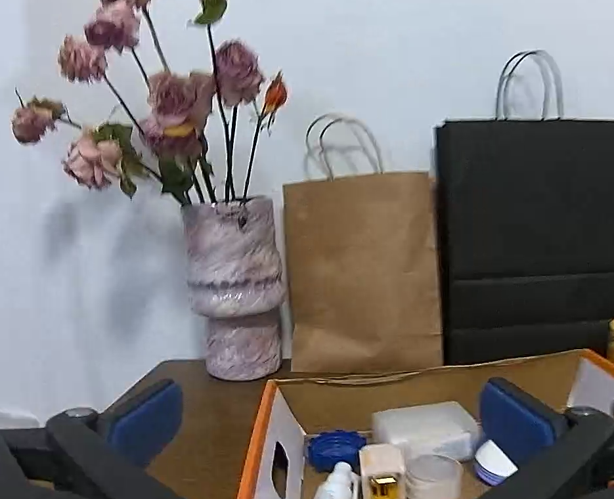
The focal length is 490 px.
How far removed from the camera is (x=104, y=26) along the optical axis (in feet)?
1.51

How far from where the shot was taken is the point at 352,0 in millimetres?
664

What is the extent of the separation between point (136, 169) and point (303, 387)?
34.5cm

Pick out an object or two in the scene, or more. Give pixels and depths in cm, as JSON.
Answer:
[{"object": "white plastic container", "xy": [423, 425], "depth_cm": 40.0}, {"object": "orange-rimmed cardboard box", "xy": [263, 435], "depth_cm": 35.3}, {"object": "white bottle", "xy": [335, 491], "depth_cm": 33.7}, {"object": "blue lid", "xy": [331, 448], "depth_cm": 41.1}, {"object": "brown paper bag", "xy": [361, 272], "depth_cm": 64.7}, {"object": "black paper bag", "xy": [532, 239], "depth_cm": 56.5}]

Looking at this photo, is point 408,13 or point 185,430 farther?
point 408,13

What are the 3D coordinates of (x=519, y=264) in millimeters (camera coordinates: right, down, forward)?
(265, 18, 571)

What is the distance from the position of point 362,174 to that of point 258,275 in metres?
0.19

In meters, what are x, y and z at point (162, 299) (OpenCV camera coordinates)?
(-0.236, 0.081, 0.774)

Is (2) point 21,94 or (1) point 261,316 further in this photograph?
(2) point 21,94

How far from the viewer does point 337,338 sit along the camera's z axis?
25.86 inches

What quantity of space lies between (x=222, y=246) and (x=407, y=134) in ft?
1.00

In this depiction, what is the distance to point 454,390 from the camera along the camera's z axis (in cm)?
45.5

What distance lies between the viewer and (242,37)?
0.70 metres

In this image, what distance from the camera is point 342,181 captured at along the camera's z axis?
65.7cm

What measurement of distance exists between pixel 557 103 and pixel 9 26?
0.98m

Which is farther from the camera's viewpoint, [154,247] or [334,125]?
[154,247]

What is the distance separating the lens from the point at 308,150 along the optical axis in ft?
2.31

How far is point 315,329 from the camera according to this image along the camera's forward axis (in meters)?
0.67
